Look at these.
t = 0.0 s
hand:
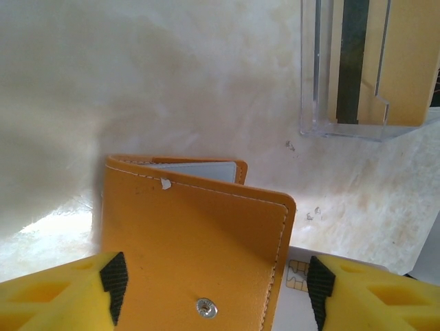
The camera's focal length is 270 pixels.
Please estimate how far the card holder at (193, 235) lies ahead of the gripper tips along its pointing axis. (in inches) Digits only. 0.4
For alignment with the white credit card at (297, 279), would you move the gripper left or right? right
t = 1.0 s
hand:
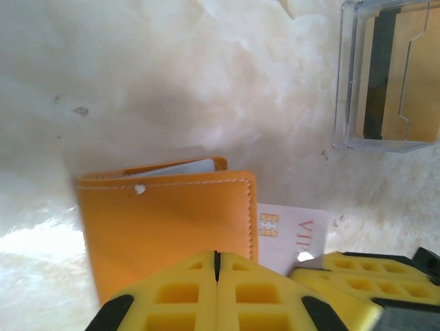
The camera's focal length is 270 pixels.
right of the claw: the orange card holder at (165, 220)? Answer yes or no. no
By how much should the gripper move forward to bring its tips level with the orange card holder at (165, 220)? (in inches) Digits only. 0.9
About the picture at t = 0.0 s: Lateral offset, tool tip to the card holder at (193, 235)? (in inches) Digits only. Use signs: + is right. -0.4
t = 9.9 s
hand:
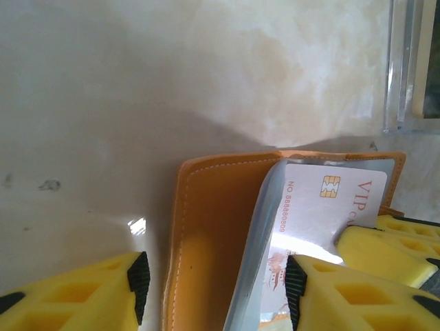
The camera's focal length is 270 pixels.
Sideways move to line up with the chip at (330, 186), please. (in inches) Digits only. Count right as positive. 2.1
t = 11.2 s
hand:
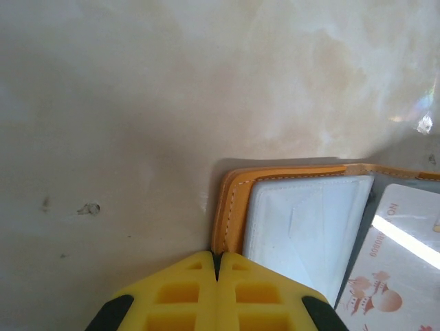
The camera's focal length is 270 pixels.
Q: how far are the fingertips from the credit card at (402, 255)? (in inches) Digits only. 3.2
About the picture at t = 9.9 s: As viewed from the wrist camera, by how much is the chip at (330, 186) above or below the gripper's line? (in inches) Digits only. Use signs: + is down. -0.3
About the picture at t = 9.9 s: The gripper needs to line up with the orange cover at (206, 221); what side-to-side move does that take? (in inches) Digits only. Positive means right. -0.2
